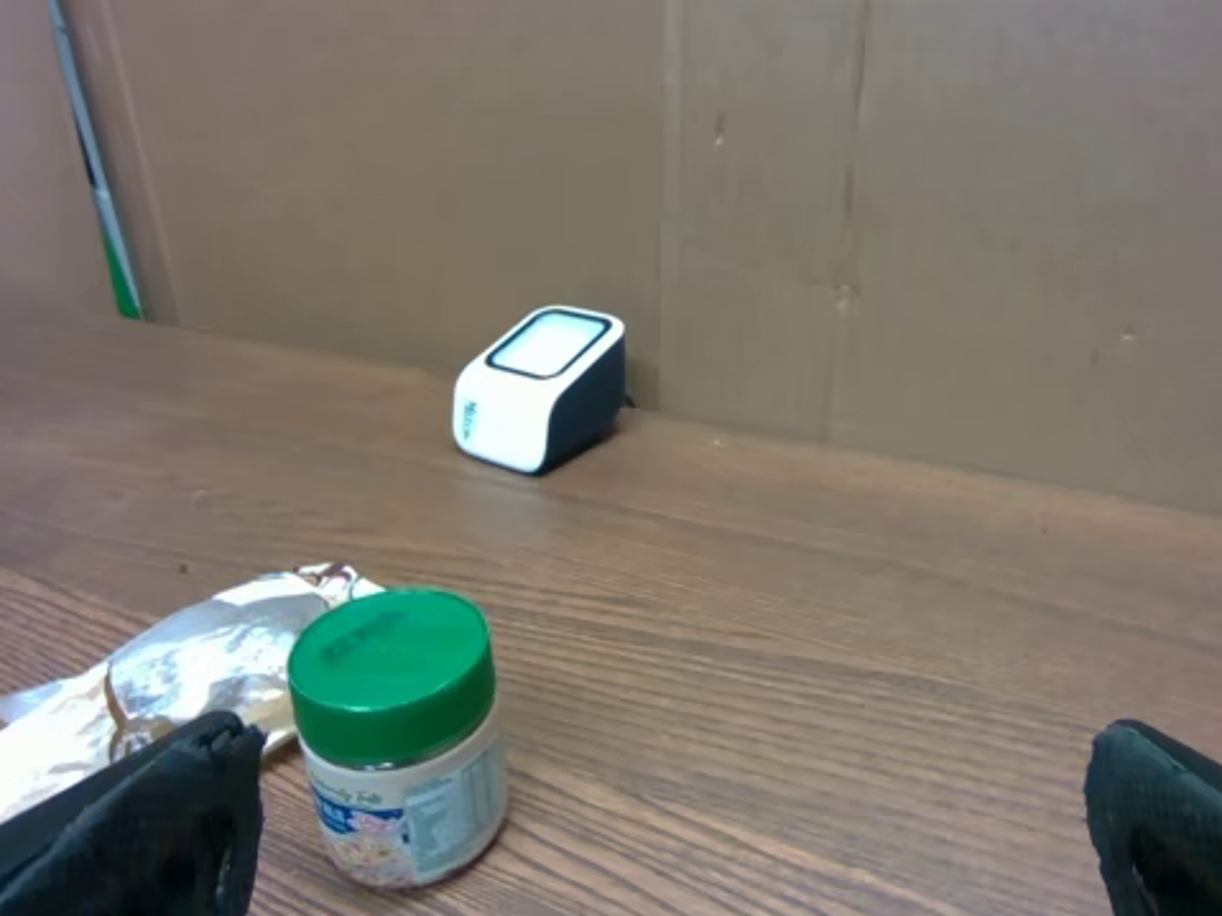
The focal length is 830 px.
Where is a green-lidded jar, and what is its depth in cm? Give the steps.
Location: (391, 674)
Edges: (308, 752), (497, 722)
Apparent span = √((497 − 308)² + (752 − 722)²) = 191 px
True span ≈ 5.9 cm
Depth = focal length × true span / apparent span = 830 × 5.9 / 191 = 25.6 cm
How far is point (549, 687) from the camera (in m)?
0.384
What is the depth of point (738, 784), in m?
0.333
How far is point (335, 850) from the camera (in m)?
0.282
